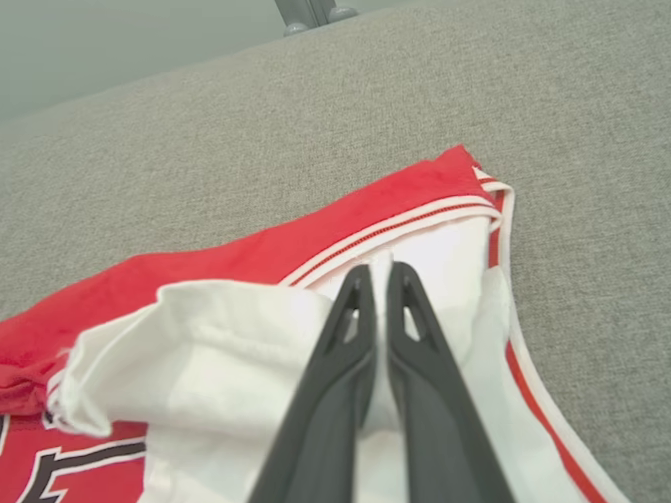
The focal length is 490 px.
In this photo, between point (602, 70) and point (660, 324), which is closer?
point (660, 324)

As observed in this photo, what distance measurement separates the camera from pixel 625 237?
17.3 centimetres

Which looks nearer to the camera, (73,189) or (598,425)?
(598,425)

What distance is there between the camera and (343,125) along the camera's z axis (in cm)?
26.2

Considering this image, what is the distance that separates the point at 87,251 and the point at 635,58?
293 mm

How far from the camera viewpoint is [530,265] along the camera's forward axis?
7.01 inches

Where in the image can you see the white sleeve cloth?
[282, 359]

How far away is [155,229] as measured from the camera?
0.263 metres

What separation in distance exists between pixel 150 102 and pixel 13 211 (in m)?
0.113

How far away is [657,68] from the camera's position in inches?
8.45

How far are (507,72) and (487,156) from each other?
6.0 cm

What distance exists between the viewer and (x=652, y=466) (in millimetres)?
135

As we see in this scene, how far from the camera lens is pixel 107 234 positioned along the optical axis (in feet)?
0.894

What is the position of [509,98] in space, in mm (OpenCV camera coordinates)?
(84, -74, 230)

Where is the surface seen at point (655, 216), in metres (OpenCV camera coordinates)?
(0.118, -0.013, 0.174)

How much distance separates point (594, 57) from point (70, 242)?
0.955 ft

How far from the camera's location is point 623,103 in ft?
0.683
